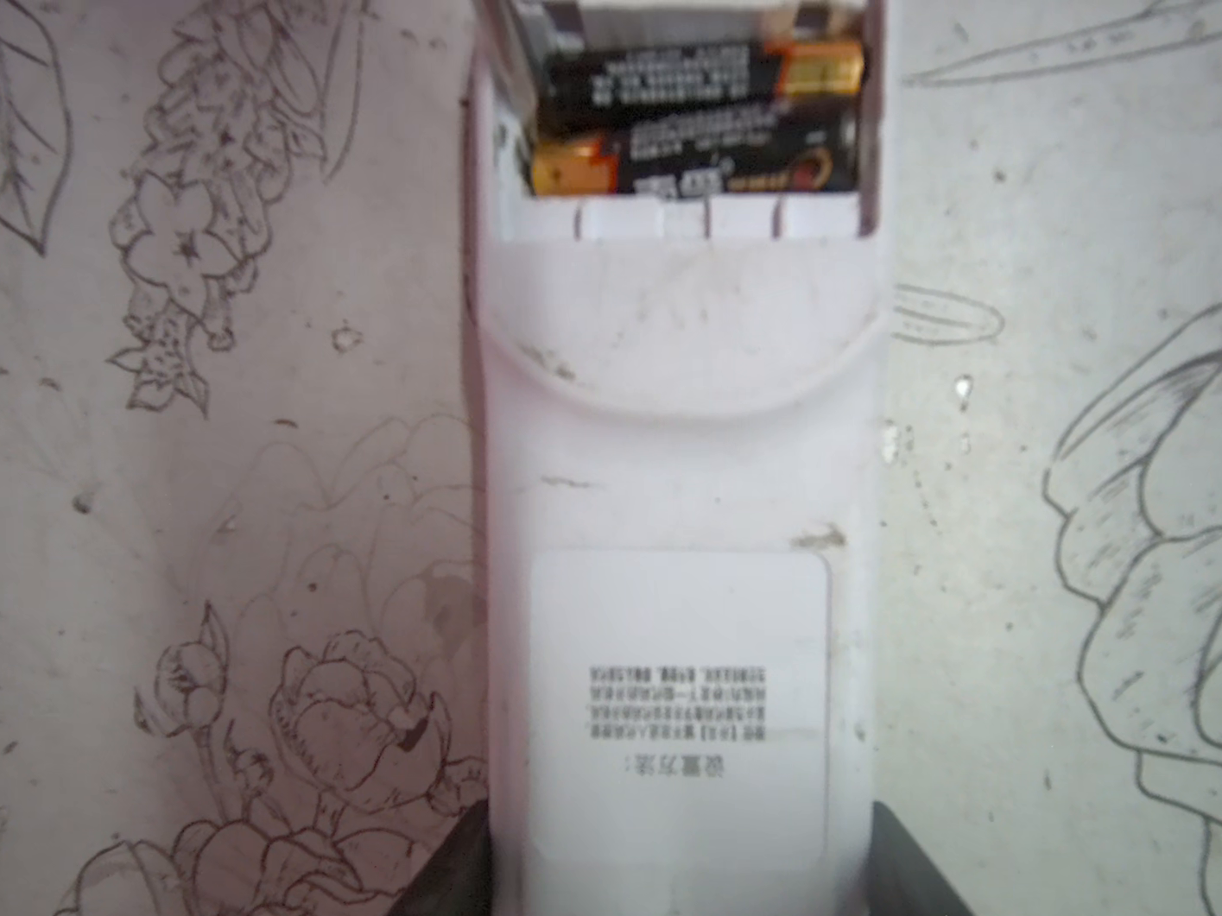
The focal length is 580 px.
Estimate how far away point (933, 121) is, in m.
0.089
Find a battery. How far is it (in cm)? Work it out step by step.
Pixel: (769, 145)
Opposite edges: (532, 158), (855, 144)
Apparent size = √((855 - 532)² + (158 - 144)²) = 323 px
Real size ≈ 4.4 cm
Depth = focal length · real size / apparent size = 580 · 4.4 / 323 = 7.9 cm
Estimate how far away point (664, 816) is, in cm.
8.0
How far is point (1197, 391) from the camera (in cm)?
9.0
